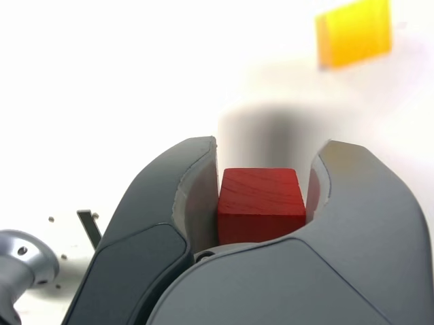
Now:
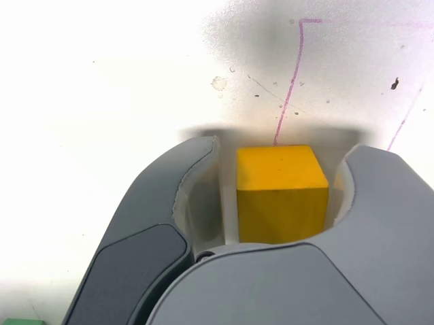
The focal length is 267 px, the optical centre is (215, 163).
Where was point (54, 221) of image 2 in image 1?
[183, 121]
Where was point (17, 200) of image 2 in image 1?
[158, 108]
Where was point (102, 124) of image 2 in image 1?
[219, 23]
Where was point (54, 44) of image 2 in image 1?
out of view
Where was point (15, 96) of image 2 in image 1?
[163, 18]
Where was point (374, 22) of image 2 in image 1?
out of view
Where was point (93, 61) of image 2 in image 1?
out of view
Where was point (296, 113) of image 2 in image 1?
out of view
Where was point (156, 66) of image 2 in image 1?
out of view
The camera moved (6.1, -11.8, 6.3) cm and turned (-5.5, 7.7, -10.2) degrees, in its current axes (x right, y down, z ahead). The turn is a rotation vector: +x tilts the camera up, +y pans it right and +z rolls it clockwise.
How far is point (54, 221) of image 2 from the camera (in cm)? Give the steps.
Same point in image 1: (183, 121)
Lens distortion: small
With the camera's turn undone = (183, 121) rotated by (5.5, -7.7, 10.2) degrees = (156, 84)
Disparity in y = 84 - 221 = -137 px
Pixels from centre = 84 - 163 = -79 px
Depth = (focal length · move down - pixels from centre · move ahead) / disparity = (267 · (-11.8) - (-79) · 6.3) / (-137) = (-3150.6 - (-497.7)) / (-137) = -2652.9 / (-137) = 19.4 cm
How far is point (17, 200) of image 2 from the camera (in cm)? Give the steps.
Same point in image 1: (158, 108)
Lens distortion: small
With the camera's turn undone = (158, 108) rotated by (5.5, -7.7, 10.2) degrees = (131, 65)
Disparity in y = 65 - 200 = -135 px
Pixels from centre = 65 - 163 = -98 px
Depth = (focal length · move down - pixels from centre · move ahead) / disparity = (267 · (-11.8) - (-98) · 6.3) / (-135) = (-3150.6 - (-617.4)) / (-135) = -2533.2 / (-135) = 18.8 cm
